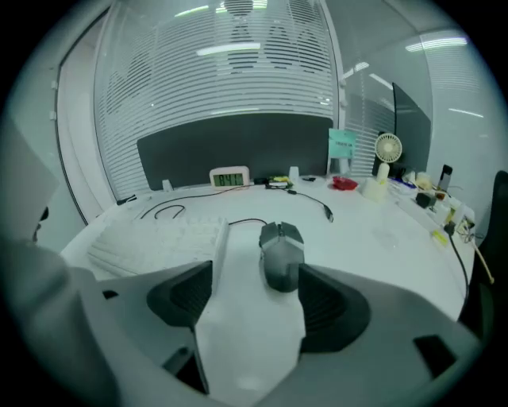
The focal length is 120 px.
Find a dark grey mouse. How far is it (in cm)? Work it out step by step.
Pixel: (280, 255)
Edges: (260, 258), (304, 256)
Size in the image = √((304 − 260)² + (258 − 256)²) = 44 px
Physical size ≈ 5.4 cm
Distance from the camera = focal length × physical size ÷ size in the image = 120 × 5.4 ÷ 44 = 14.7 cm
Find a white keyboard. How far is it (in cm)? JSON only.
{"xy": [158, 236], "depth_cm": 17.6}
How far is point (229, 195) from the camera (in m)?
0.380
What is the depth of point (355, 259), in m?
0.145
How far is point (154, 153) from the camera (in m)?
0.378
